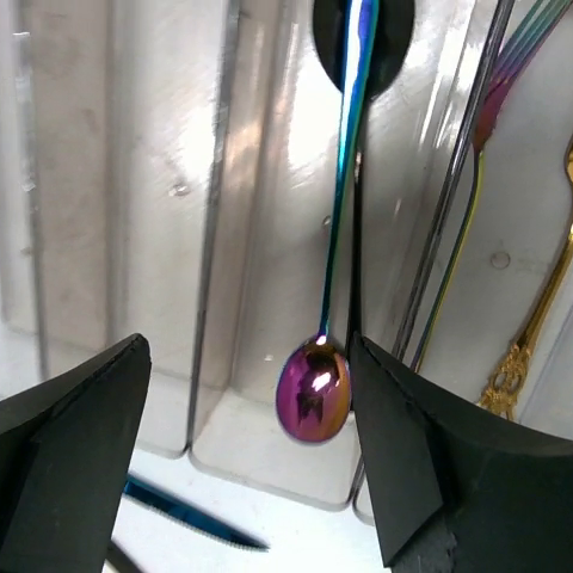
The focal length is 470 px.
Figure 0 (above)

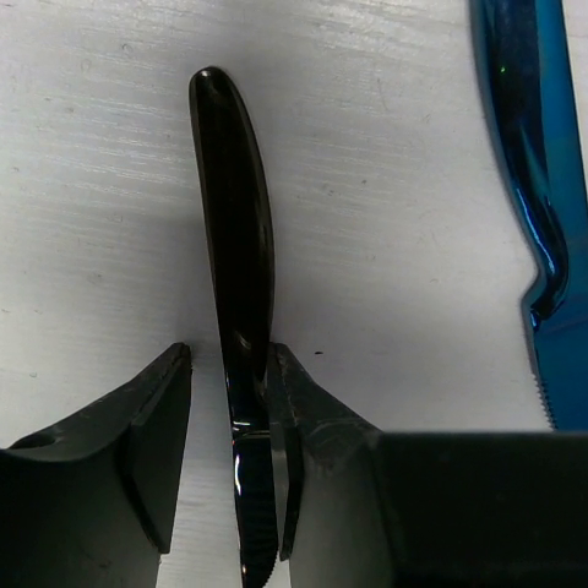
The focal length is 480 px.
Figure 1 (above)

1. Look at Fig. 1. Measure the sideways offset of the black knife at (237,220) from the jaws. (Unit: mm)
right 3
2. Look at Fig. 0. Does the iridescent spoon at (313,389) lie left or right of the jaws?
right
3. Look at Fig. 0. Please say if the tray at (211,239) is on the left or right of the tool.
left
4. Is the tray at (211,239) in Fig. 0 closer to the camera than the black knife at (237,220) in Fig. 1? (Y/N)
N
